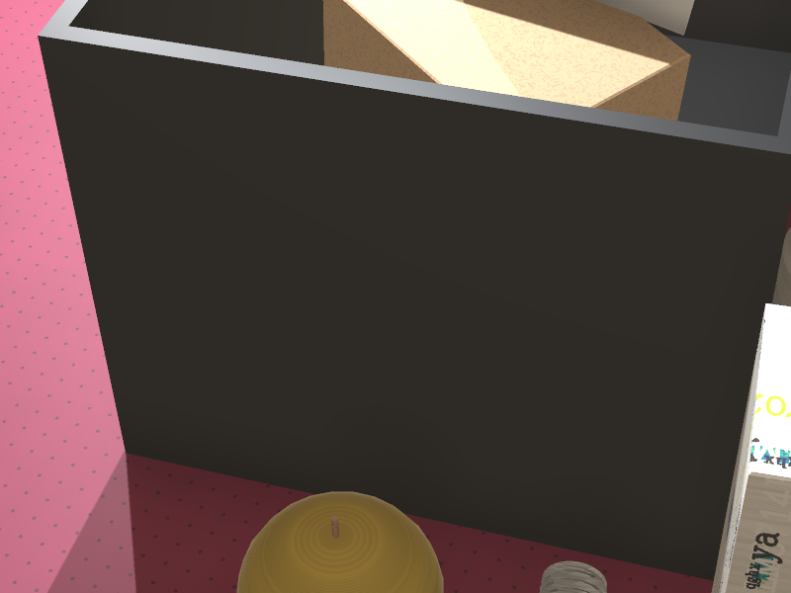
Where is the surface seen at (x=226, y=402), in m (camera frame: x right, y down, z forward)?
(-0.069, 0.044, 0.666)

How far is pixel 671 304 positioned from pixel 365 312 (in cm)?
11.7

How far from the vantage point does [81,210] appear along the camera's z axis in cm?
61.2

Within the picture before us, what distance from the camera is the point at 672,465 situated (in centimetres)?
61.4

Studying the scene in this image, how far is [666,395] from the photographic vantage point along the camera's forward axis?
58.9 cm

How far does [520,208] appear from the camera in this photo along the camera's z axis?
1.800 ft

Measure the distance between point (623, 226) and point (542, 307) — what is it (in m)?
0.051

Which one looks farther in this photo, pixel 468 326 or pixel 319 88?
pixel 468 326

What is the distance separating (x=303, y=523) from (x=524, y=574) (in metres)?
0.113

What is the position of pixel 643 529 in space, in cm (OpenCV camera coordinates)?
(9.9, 9.3, 64.4)

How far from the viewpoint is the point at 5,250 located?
80.9 cm

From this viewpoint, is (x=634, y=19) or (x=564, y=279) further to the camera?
(x=634, y=19)

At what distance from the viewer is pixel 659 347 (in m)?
0.574

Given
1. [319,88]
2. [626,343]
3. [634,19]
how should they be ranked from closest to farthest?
[319,88], [626,343], [634,19]

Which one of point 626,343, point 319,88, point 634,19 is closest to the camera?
point 319,88

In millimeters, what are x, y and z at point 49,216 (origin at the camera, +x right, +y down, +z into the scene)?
(-177, -41, 827)

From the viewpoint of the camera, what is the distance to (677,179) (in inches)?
20.52

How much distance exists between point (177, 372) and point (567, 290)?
18.0 cm

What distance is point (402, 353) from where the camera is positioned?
61.5cm

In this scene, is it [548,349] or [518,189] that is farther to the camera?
[548,349]

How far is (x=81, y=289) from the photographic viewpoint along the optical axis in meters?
0.787

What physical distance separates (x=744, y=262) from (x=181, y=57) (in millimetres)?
201

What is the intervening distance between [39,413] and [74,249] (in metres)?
0.111
